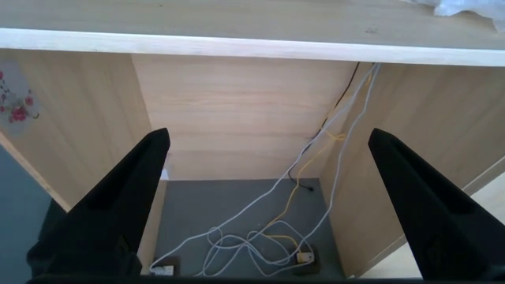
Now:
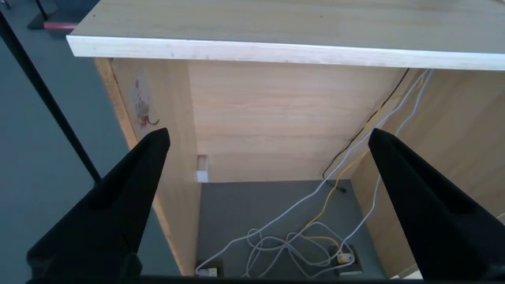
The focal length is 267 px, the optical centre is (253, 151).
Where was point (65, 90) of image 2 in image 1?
hidden
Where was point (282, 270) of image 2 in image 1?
[239, 269]
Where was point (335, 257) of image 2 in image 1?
[294, 256]
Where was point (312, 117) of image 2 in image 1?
[268, 115]
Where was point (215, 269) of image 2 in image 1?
[171, 267]
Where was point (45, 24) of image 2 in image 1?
hidden
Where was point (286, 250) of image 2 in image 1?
[245, 248]
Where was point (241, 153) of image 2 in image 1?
[201, 151]
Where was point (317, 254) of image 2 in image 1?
[276, 253]
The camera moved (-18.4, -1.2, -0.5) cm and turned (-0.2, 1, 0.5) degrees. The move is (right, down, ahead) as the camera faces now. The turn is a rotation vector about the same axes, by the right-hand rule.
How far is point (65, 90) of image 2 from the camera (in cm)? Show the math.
Match in image 1: hidden, so can't triangulate
Depth by eye ≈ 148.7 cm
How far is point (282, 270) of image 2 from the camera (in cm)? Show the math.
Match in image 1: (239, 269)
Lens distortion: small
With the camera's turn undone = (239, 269) rotated by (0.2, -1, -0.5) degrees = (235, 268)
Disparity in x = 235 − 282 = -47 px
Pixels from centre = 235 − 253 = -18 px
Depth = (focal length × move right − pixels from centre × move ahead) / disparity = (267 × (-18.4) − (-18) × (-0.5)) / (-47) = (-4912.8 − 9) / (-47) = -4921.8 / (-47) = 104.7 cm
